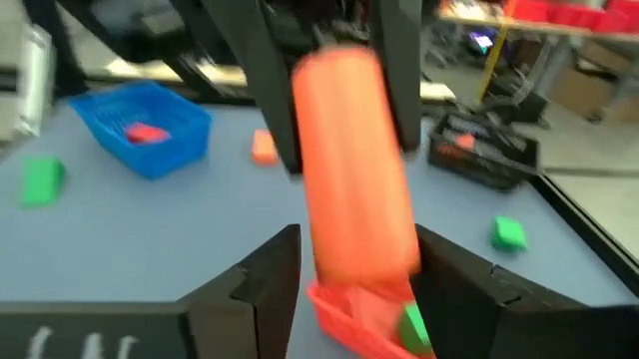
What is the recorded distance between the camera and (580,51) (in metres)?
2.994

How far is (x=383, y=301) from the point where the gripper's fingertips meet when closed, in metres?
0.214

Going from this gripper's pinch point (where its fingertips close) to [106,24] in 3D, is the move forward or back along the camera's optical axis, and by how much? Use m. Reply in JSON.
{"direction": "forward", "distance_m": 0.020}

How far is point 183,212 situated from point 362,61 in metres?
0.316

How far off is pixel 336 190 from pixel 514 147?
0.514 m

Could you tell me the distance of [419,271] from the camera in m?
0.091

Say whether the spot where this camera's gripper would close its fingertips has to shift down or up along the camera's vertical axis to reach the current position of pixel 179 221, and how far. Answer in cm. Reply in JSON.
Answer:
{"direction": "down", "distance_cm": 2.5}

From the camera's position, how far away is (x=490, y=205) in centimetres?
42.8

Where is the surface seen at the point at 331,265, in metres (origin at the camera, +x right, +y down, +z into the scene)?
(0.003, 0.023, 0.089)

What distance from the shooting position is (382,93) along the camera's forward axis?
0.310 ft

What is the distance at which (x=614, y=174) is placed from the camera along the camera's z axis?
2166 millimetres

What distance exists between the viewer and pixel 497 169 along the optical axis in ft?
1.425

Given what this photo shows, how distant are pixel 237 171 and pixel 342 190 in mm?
354

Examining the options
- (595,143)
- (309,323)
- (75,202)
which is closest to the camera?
(309,323)

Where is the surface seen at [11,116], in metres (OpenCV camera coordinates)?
(-0.444, -0.094, 0.460)

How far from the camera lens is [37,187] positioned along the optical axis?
0.347m

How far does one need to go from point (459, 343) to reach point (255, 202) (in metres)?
0.328

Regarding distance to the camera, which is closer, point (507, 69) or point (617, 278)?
point (617, 278)

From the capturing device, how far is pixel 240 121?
1.725 feet

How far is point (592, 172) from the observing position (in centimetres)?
216.0

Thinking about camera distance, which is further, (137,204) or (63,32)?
(63,32)

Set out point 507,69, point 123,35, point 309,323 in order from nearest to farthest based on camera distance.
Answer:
point 123,35
point 309,323
point 507,69

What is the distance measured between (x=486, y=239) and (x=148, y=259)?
365 mm

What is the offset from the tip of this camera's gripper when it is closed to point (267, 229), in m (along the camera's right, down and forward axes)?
(-0.068, 0.034, 0.240)

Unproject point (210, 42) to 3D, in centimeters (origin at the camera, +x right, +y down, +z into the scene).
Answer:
(-4.4, -5.6, 12.8)

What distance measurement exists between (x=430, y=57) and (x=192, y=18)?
3.967 meters
